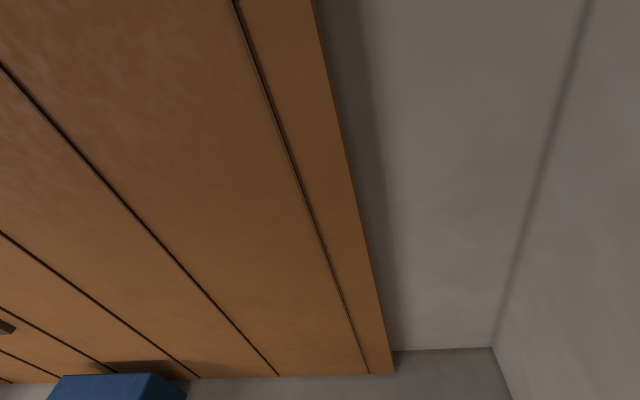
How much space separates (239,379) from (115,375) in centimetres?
101.3

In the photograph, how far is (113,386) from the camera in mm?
2243

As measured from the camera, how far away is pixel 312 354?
2.151 m

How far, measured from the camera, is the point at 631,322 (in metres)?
0.872

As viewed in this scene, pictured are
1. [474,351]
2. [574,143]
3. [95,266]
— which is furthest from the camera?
[474,351]

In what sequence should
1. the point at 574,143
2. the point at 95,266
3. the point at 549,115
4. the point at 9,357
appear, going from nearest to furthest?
1. the point at 574,143
2. the point at 549,115
3. the point at 95,266
4. the point at 9,357

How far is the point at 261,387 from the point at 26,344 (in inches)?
80.52

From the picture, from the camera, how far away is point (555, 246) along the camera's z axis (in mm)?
1200

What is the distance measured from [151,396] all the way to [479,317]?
102.41 inches

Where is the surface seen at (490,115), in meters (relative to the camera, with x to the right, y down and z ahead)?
(0.660, -0.327, 1.074)

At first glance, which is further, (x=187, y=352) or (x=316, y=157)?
(x=187, y=352)

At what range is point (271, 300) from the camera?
168.8 cm

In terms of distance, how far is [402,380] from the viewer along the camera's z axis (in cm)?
224.7

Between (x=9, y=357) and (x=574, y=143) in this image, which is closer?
(x=574, y=143)

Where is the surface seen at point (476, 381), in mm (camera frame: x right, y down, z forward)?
(1196, 1387, 2121)

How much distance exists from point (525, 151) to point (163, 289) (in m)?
2.025

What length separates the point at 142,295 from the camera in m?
1.744

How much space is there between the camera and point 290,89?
88.1 centimetres

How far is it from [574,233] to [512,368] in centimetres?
137.0

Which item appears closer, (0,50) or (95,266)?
(0,50)

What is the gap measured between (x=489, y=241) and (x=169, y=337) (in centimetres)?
230.5

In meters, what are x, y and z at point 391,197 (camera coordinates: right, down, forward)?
(0.350, -0.012, 1.358)

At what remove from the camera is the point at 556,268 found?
1219 mm
